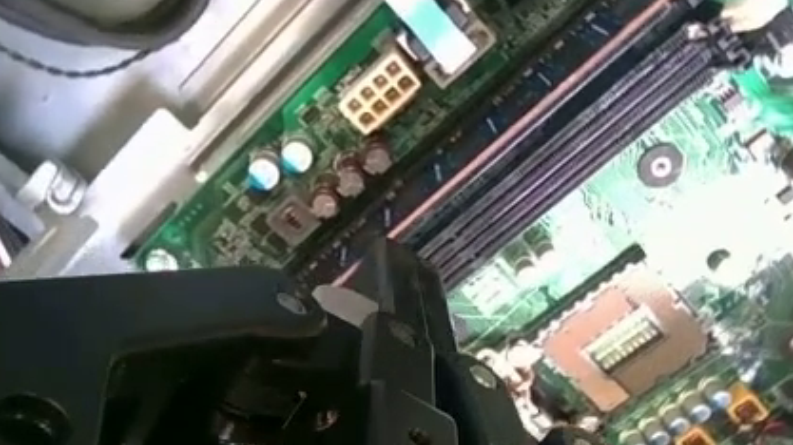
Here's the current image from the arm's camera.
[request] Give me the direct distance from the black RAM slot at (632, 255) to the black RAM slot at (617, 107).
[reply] About 4.4 cm.
